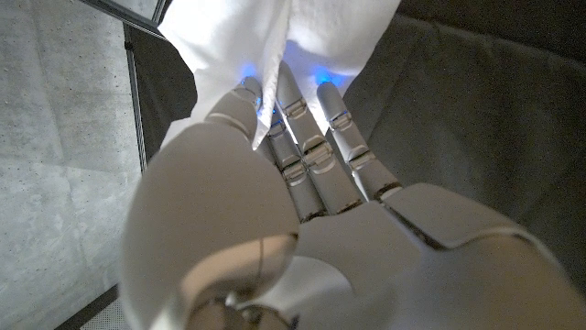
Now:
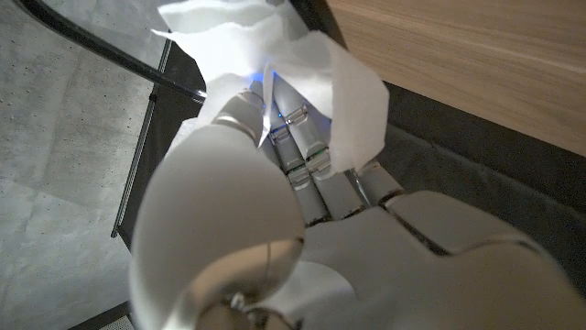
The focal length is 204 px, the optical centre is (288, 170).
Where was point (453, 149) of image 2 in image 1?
[457, 25]
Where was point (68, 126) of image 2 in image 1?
[61, 99]
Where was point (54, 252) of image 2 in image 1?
[103, 214]
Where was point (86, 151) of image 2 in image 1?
[89, 121]
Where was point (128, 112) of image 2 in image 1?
[110, 69]
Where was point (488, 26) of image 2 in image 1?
out of view
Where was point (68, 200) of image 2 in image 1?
[94, 169]
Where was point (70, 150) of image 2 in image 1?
[75, 123]
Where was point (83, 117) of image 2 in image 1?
[71, 86]
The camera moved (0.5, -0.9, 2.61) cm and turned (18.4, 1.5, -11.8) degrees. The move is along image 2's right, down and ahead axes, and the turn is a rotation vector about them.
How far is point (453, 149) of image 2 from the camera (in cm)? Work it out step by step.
Same point in image 1: (457, 25)
Lens distortion: small, but non-square pixels can throw off triangulation
Depth by eye ≈ 35.1 cm
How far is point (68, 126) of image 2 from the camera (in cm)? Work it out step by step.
Same point in image 1: (61, 99)
Lens distortion: small, but non-square pixels can throw off triangulation
Depth by eye ≈ 57.4 cm
